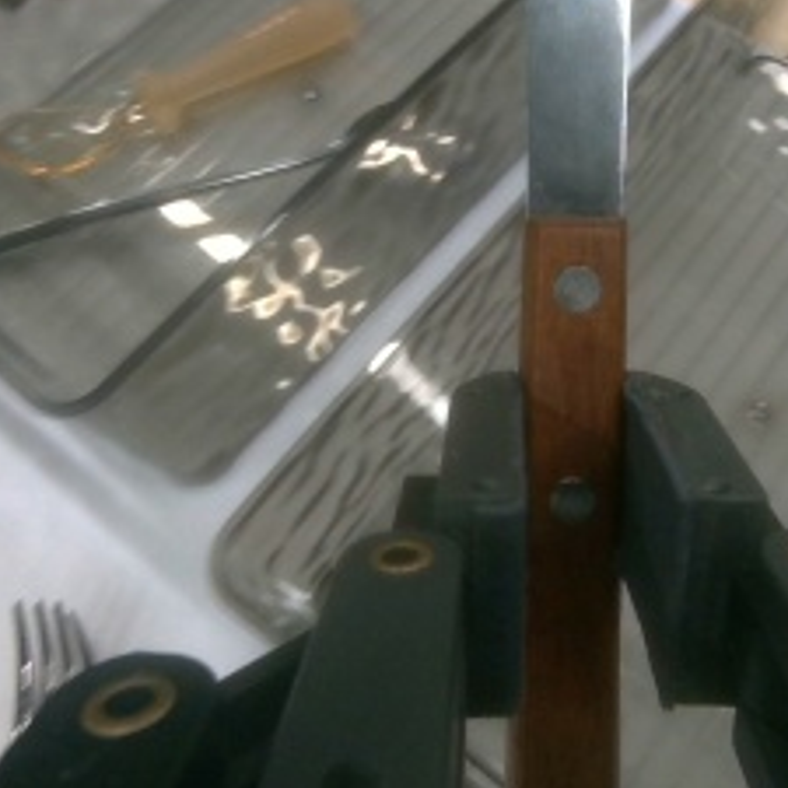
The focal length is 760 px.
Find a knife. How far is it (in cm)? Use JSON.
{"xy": [579, 390], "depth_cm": 8.4}
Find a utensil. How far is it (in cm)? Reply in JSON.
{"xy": [54, 141], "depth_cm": 26.3}
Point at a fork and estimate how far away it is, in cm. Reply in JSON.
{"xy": [54, 649], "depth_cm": 20.9}
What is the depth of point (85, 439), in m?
0.231
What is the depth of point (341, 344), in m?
0.241
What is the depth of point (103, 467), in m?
0.228
